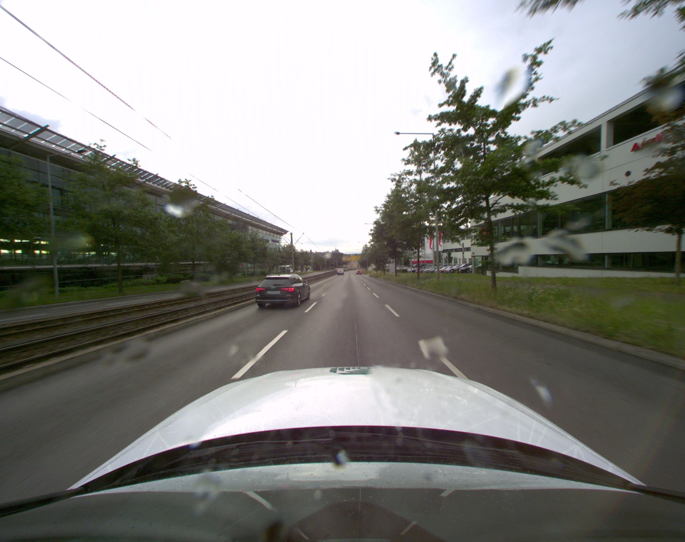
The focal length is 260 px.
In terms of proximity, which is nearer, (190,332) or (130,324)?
(190,332)

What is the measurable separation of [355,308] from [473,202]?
6.59 metres

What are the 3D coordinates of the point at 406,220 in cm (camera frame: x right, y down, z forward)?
(490, -399, 2112)

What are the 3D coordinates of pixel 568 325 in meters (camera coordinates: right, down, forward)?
(5.16, 1.29, 5.99)

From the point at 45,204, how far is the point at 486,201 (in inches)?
1086

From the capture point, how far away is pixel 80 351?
5.29m

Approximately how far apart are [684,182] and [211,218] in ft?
141

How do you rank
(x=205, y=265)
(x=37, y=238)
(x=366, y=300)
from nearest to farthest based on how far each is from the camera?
(x=366, y=300), (x=37, y=238), (x=205, y=265)

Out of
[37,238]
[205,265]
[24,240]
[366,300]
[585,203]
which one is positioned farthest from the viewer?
[205,265]

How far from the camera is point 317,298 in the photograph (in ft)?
48.2

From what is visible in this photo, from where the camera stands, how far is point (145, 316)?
32.3ft

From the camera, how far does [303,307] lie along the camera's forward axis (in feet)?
35.7

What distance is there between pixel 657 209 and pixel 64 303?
35315mm

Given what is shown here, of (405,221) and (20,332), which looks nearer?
(20,332)

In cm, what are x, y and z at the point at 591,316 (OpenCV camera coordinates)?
(591, 113, 621)

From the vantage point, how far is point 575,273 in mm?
19517

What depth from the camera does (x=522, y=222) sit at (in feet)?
115

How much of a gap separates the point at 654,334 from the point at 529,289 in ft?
16.2

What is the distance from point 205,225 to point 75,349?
124 feet

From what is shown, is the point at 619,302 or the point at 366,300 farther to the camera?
the point at 366,300

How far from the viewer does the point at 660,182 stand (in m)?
10.5

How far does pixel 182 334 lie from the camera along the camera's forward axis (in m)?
6.42

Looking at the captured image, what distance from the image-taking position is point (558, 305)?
299 inches
